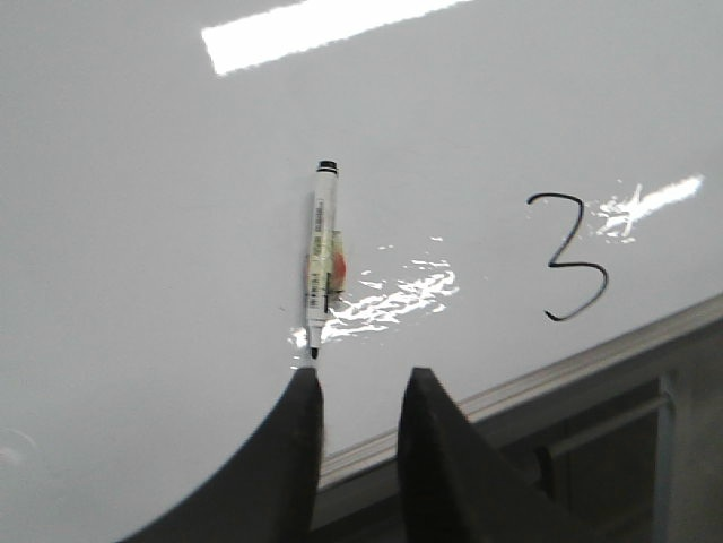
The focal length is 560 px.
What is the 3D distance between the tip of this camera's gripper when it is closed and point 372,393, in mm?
287

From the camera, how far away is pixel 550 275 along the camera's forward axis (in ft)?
1.431

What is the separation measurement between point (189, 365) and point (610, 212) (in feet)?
1.131

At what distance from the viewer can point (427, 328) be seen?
0.411m

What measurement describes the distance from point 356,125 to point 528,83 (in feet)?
0.490

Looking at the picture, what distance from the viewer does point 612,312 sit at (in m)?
0.440

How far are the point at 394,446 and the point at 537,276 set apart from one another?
168 millimetres

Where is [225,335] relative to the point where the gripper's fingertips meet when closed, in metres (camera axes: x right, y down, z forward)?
(-0.094, 0.027, 0.268)

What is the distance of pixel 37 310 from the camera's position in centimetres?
36.6

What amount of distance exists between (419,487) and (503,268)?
1.162ft

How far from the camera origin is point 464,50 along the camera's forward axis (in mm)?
455

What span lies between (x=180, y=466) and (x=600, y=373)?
310 millimetres

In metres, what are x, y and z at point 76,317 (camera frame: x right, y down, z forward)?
(-0.188, 0.045, 0.369)

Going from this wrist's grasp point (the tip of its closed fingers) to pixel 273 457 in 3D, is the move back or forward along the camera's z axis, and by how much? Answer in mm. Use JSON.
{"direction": "back", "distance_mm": 38}

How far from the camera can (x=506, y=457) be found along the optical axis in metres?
0.486

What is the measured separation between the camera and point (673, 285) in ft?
1.491

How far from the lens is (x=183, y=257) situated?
0.388m

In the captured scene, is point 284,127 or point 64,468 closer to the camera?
point 64,468

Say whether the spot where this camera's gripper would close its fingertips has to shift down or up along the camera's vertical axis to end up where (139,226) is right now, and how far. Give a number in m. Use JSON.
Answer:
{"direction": "up", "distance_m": 0.048}

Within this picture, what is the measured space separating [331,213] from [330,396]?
0.128 metres

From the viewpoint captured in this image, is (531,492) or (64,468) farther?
(64,468)

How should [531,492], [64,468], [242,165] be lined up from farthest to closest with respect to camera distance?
[242,165], [64,468], [531,492]

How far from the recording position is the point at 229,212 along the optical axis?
1.311 feet

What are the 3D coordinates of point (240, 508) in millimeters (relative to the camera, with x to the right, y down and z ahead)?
(-14, 31, 66)

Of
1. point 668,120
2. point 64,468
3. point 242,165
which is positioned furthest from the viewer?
point 668,120

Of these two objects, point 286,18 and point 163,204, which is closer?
point 163,204

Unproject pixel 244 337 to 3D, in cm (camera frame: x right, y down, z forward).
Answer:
(-8.1, 6.1, 38.6)
